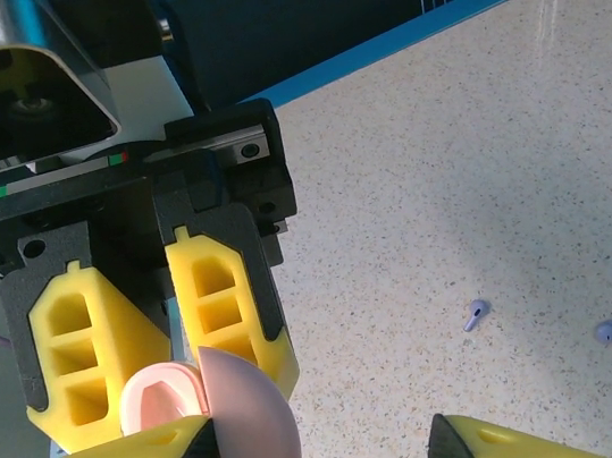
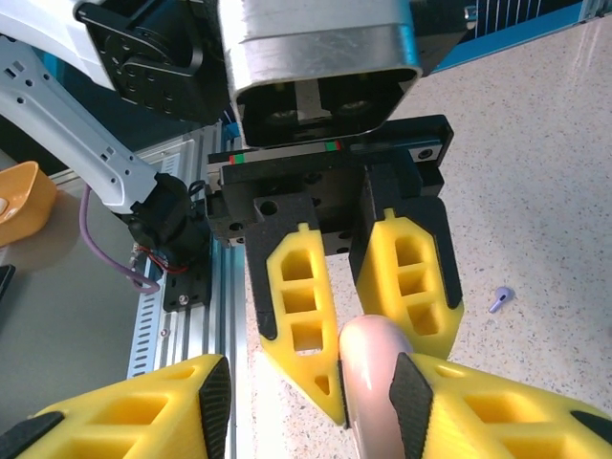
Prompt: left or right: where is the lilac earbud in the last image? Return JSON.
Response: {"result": "right"}

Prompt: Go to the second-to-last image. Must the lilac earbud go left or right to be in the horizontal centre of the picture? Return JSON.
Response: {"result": "left"}

